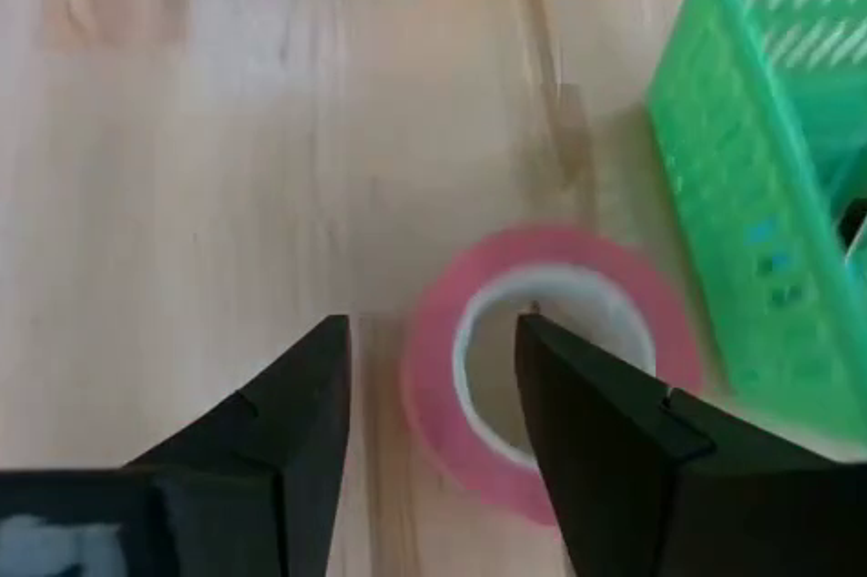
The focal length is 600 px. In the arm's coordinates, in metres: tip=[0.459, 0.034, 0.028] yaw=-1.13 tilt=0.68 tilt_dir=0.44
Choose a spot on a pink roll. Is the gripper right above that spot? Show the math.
Pink roll: pixel (436, 368)
Going straight down, the gripper lands at: (441, 359)
Error right in the picture ~ -0.001 m
Error up in the picture ~ -0.002 m
Picture right, in the arm's axes = (cos(yaw), sin(yaw)) = (cos(-1.13), sin(-1.13)) = (0.427, -0.904)
Picture up, in the arm's axes = (-sin(yaw), cos(yaw)) = (0.904, 0.427)
Move = error right * picture right + error up * picture up = -0.001 * (0.427, -0.904) + (-0.002) * (0.904, 0.427) = (-0.002, 0.000) m
Target = tip + move = (0.459, 0.034) + (-0.002, 0.000) = (0.457, 0.034) m
Length of the move = sqrt((-0.002)**2 + 0.000**2) = 0.002 m
Lined up (within 0.02 m)? 0.002 < 0.02, so yes
